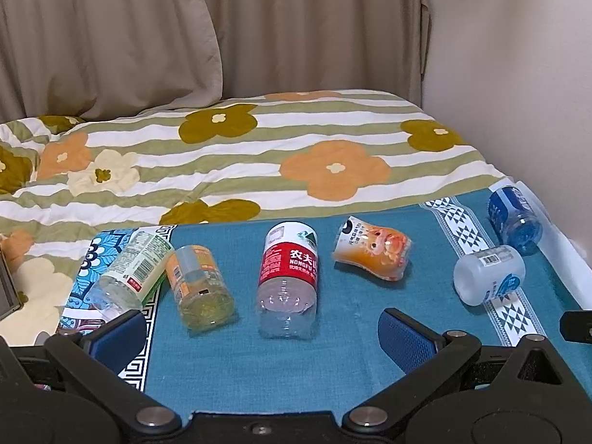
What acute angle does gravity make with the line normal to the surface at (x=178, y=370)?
0 degrees.

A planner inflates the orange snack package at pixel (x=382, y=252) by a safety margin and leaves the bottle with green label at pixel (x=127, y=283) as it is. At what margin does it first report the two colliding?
18.8 cm.

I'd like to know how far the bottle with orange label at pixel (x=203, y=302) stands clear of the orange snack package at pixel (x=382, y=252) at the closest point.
12.6 cm.

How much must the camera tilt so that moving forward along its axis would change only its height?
50 degrees.

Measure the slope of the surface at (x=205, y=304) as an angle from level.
85 degrees.

